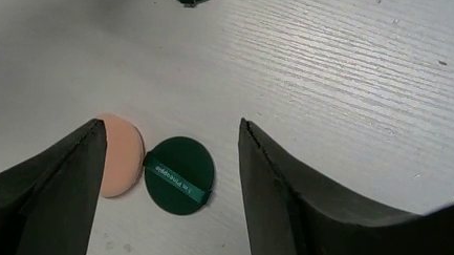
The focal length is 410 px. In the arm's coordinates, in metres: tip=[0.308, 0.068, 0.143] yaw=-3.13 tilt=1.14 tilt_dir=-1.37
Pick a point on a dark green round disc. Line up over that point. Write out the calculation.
Dark green round disc: pixel (178, 166)
Spot straight below the gripper: (255, 150)
Offset right in the picture ≈ -0.053 m
Offset up in the picture ≈ -0.010 m
Picture right, in the arm's axes = (cos(yaw), sin(yaw)) = (cos(-3.13), sin(-3.13)) = (-1.000, -0.012)
Picture up, in the arm's axes = (-sin(yaw), cos(yaw)) = (0.012, -1.000)
Move = offset right × picture right + offset up × picture up = -0.053 × (-1.000, -0.012) + (-0.010) × (0.012, -1.000) = (0.053, 0.011) m
New position = tip + move = (0.308, 0.068) + (0.053, 0.011) = (0.361, 0.079) m
Distance to move = √(0.053² + 0.011²) = 0.054 m
Lined up before the move (within 0.02 m)? 0.054 ≥ 0.02, so no
